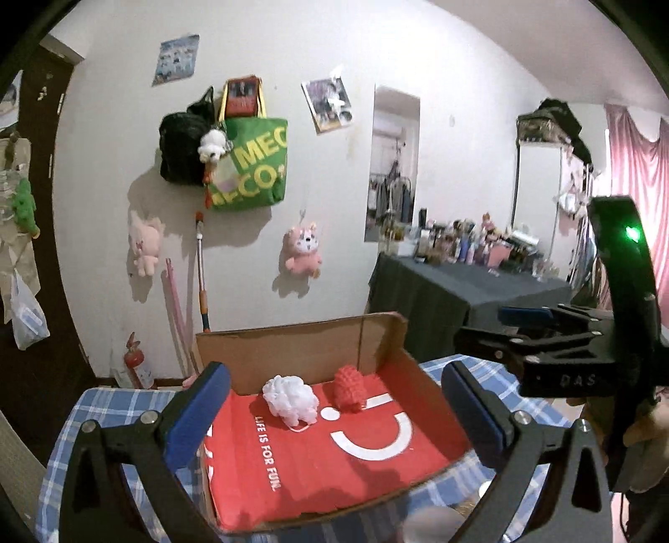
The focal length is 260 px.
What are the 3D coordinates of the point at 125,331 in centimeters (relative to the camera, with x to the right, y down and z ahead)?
(-116.8, 23.3, 106.4)

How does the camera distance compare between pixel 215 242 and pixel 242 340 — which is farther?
pixel 215 242

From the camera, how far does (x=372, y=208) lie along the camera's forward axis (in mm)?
1286

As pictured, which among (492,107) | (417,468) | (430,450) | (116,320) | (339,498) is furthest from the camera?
(492,107)

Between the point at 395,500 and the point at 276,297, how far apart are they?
114.7 centimetres

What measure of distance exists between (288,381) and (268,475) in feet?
0.48

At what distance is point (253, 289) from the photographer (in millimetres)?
1242

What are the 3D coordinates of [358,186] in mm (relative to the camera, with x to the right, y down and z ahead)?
(120, -521, 1218)

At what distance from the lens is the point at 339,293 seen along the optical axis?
1.41m

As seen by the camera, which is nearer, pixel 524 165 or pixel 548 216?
pixel 548 216

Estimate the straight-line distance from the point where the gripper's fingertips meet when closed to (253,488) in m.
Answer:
0.28

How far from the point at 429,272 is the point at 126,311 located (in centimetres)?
155.2

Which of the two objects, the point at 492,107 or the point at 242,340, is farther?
the point at 492,107

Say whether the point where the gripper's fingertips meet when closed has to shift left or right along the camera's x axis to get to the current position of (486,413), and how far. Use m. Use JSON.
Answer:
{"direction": "right", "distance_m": 0.052}

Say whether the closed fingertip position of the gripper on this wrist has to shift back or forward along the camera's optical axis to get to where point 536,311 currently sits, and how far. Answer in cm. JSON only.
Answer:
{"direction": "forward", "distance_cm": 4.5}

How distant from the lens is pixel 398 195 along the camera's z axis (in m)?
1.30

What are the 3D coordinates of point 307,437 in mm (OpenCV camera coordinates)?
(-42, 228, 348)

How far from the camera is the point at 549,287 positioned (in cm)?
105.8

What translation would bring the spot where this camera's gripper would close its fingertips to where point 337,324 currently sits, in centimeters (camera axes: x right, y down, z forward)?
(0.4, 2.4, 30.2)

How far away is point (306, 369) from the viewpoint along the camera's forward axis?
445mm

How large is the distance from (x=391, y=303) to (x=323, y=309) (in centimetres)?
38.1

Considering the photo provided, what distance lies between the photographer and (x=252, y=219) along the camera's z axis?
1114mm

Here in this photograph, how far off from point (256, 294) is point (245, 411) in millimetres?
925

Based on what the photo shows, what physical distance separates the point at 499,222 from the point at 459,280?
1.06 m

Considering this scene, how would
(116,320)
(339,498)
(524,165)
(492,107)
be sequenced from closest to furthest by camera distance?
(339,498) → (116,320) → (492,107) → (524,165)

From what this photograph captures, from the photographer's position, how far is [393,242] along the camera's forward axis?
4.380 feet

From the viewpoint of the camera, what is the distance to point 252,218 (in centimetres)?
111.4
